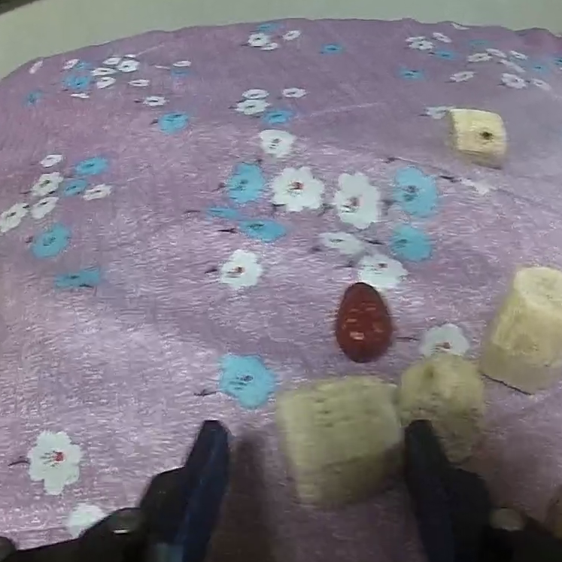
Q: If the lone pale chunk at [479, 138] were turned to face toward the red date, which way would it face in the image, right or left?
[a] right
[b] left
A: [b]
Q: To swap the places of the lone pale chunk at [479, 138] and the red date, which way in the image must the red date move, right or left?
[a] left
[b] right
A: [b]
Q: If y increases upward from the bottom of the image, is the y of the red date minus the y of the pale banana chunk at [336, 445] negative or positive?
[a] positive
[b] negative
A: [a]
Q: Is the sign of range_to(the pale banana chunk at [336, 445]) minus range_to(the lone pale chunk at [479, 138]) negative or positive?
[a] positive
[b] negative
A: [b]
